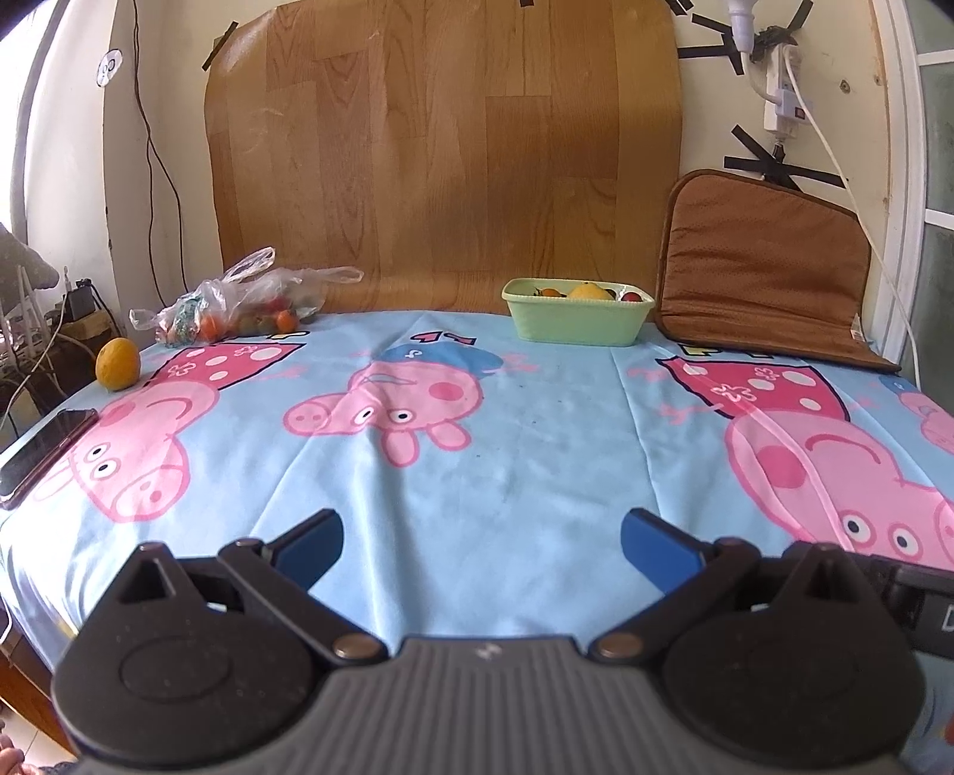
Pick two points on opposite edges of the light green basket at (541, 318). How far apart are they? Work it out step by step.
Real size ~ 15.3 cm
Edge pixels: (509, 308), (647, 316)
Size in pixels = sqrt((647 - 509)**2 + (316 - 308)**2) = 138 px
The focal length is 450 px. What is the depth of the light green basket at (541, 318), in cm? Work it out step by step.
Depth = focal length * real size / size in pixels = 450 * 15.3 / 138 = 49.9 cm
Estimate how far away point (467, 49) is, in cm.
46.8
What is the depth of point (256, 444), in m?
0.300
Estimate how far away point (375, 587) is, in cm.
19.1
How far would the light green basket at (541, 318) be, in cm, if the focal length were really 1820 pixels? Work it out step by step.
Depth = focal length * real size / size in pixels = 1820 * 15.3 / 138 = 201.8 cm
